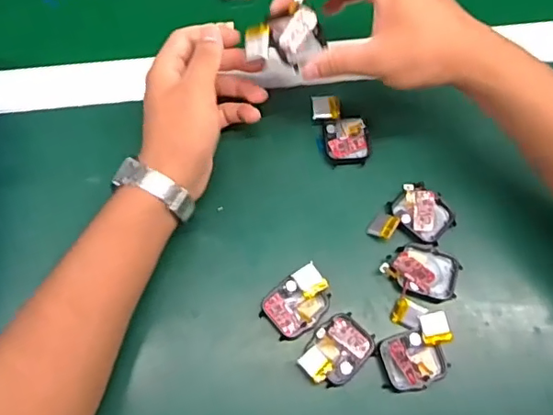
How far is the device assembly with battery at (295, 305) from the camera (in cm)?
38.9
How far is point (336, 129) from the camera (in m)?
0.433
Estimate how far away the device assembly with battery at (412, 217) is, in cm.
41.5
